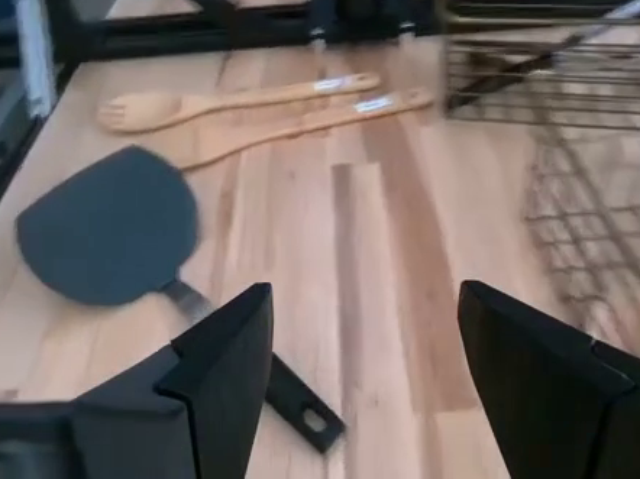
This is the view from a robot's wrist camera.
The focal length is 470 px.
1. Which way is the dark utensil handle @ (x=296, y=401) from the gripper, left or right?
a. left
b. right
a.
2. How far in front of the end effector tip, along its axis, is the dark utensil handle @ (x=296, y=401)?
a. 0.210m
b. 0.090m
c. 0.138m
c.
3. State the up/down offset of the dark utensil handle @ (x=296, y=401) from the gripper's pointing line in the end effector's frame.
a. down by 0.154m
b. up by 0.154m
a.
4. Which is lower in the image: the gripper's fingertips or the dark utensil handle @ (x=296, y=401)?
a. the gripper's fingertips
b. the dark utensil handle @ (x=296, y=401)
b.
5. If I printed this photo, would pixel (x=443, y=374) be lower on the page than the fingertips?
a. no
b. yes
b.
